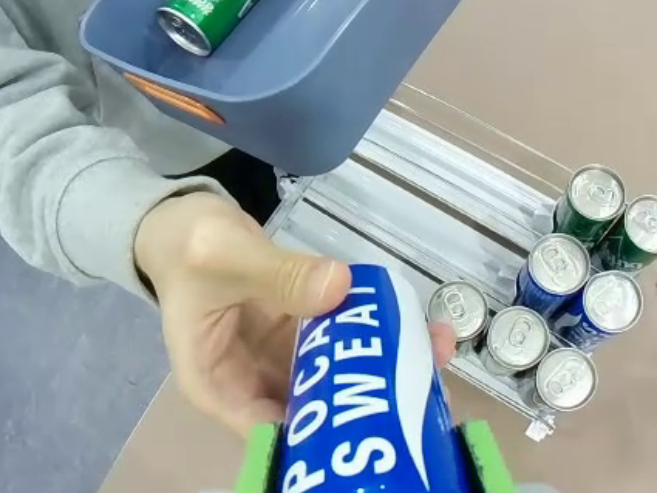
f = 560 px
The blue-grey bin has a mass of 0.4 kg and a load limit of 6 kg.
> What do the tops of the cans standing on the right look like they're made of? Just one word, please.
Metal
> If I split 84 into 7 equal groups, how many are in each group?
Each group has 12.
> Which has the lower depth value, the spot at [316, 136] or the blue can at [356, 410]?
The blue can at [356, 410]
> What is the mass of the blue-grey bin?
0.4 kg
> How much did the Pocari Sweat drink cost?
Can't tell from the photo.
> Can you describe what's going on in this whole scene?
A hand coming out of a light grey sleeve is holding a blue and white Pocari Sweat container near a gripper with bright green fingertips. To the right, several drink cans stand in a clear rack with lanes, and a blue-grey bin at the top holds a green can.
